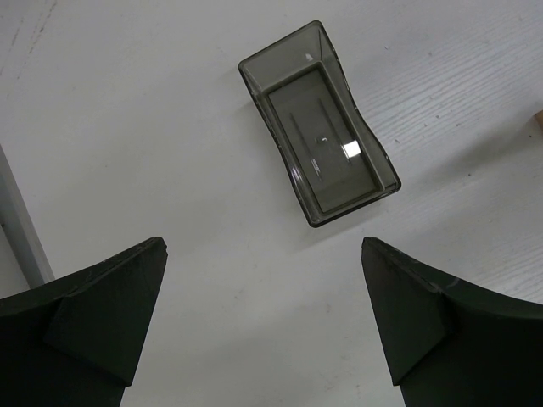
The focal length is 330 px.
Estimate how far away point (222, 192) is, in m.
0.357
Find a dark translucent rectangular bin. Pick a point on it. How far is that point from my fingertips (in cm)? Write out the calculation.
Where the fingertips would meet: at (260, 244), depth ≈ 14.9 cm
Dark translucent rectangular bin: at (340, 169), depth ≈ 33.2 cm
Forward = object depth - fingertip depth = 33.2 - 14.9 = 18.3 cm
Right of the fingertips ≈ 7.2 cm
Down from the fingertips ≈ -5.5 cm
Total distance = √(forward² + right² + down²) = √(18.3² + 7.2² + (-5.5)²) = 20.4 cm
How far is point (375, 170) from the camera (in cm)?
32.4
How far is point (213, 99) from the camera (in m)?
0.362
